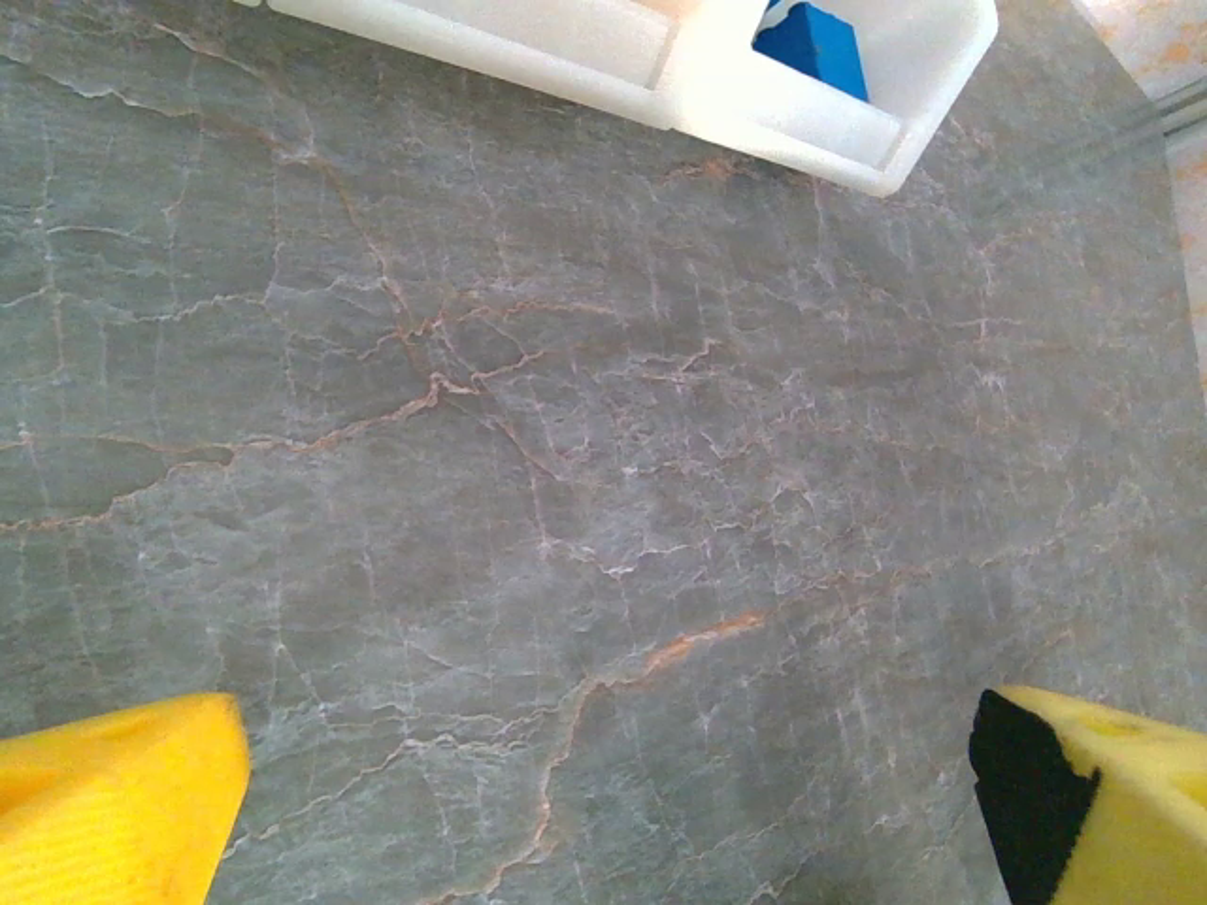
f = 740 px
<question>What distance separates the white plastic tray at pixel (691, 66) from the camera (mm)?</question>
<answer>216 mm</answer>
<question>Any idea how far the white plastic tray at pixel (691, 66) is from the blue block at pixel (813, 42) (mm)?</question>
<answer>89 mm</answer>
